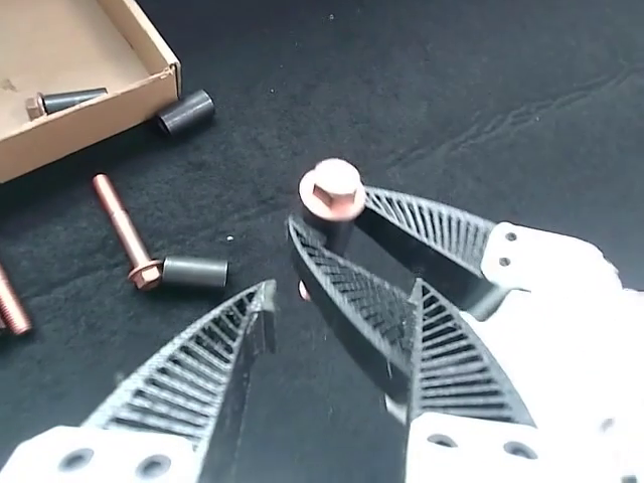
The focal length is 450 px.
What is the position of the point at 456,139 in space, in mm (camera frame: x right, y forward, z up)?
(106, 366, 80)

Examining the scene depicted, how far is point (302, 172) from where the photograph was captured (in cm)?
33.3

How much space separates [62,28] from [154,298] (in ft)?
0.803

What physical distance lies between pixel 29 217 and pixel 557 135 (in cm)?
40.0

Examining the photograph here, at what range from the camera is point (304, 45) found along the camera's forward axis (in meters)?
0.392

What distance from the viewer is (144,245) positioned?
0.290m

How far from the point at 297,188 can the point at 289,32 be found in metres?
0.161

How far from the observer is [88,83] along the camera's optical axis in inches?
13.48

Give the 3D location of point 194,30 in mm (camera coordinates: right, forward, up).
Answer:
(-109, 384, 175)

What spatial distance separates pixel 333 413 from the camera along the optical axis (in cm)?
25.8

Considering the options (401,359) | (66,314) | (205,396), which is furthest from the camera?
(66,314)

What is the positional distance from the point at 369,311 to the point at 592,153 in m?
0.325

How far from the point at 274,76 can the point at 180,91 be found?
75 mm

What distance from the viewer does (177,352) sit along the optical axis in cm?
10.2

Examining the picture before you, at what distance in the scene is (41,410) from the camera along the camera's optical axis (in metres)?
0.240

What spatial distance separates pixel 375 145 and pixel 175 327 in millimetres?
197

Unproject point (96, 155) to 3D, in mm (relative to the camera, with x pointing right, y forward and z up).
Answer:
(-159, 318, 58)

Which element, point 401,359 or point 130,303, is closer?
point 401,359

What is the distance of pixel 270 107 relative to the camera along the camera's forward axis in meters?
0.356

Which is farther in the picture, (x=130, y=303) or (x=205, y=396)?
(x=130, y=303)

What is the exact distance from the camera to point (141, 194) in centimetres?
30.6

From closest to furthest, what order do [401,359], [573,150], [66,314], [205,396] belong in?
[205,396]
[401,359]
[66,314]
[573,150]

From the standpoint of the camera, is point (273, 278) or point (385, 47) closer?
point (273, 278)
